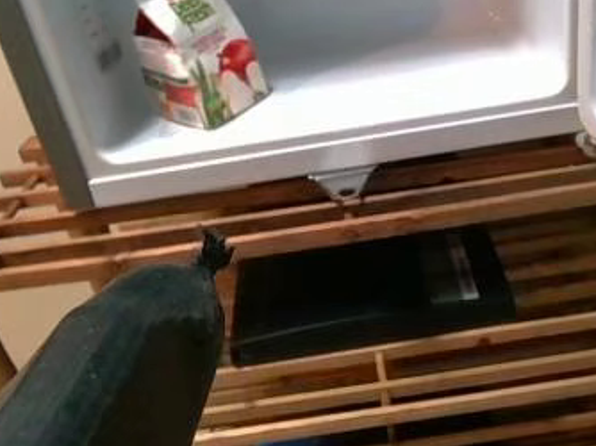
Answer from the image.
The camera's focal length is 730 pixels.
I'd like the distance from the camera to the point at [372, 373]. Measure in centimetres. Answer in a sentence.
It's 66.1 cm away.

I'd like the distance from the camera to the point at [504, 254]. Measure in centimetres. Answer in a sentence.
It's 71.5 cm away.

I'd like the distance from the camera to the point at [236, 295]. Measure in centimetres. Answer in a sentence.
It's 70.5 cm away.

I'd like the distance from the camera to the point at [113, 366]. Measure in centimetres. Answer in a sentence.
It's 7.1 cm away.

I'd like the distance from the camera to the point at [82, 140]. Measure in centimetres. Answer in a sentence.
It's 53.0 cm away.

